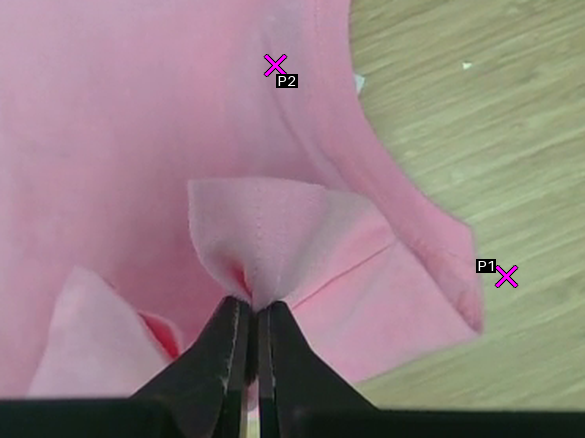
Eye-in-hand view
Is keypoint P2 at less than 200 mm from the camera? No
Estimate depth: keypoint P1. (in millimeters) 323 mm
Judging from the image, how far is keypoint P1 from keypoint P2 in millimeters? 161 mm
